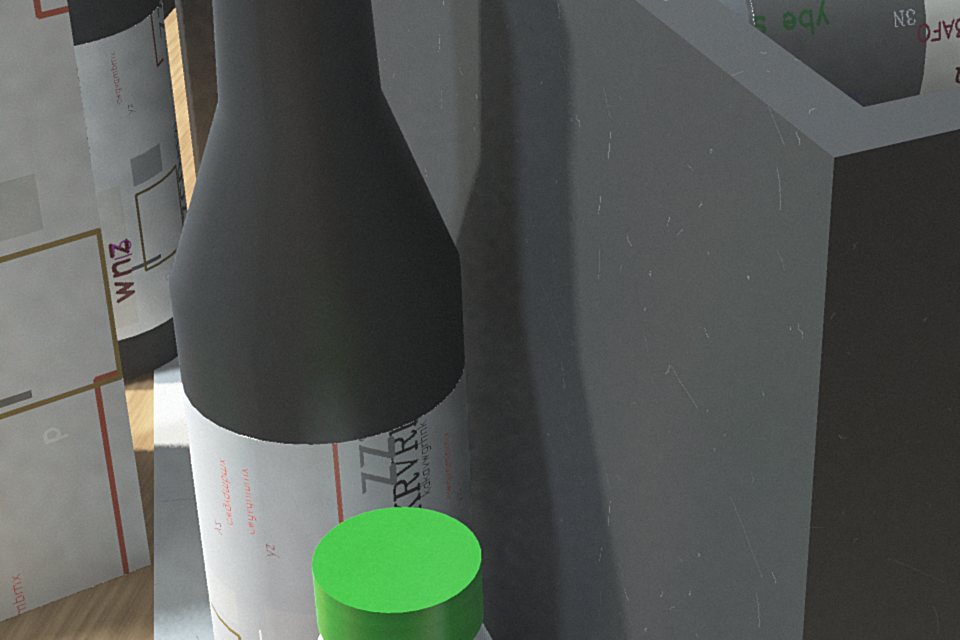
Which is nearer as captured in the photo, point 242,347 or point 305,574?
point 242,347

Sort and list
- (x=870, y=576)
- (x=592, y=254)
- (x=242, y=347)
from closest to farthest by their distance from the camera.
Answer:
(x=870, y=576), (x=592, y=254), (x=242, y=347)

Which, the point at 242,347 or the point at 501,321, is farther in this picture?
the point at 501,321

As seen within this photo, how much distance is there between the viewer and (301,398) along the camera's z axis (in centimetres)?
39.8

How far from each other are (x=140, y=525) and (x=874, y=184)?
0.319 metres

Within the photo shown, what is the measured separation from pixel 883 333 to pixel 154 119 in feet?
1.175

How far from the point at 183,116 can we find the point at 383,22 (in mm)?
369

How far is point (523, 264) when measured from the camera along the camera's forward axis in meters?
0.400

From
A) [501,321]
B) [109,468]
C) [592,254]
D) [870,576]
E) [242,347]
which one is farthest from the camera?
[109,468]

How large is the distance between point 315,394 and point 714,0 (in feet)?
0.400

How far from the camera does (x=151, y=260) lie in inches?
24.62

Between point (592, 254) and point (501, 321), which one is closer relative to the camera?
point (592, 254)

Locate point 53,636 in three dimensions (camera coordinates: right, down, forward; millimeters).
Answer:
(-113, 84, 536)

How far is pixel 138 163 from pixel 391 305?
0.234 m

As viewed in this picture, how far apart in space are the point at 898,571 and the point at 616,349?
2.76 inches

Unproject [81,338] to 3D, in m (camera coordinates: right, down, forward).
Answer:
(-0.101, 0.005, 0.515)

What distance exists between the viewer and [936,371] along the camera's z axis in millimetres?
300

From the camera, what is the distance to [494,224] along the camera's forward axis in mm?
411

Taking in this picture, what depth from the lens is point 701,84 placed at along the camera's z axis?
0.307 m

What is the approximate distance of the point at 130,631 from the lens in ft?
1.761

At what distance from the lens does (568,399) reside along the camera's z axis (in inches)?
15.48

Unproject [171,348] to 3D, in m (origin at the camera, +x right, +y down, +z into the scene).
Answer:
(-0.098, 0.009, 0.645)

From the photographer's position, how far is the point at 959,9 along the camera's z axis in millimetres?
392
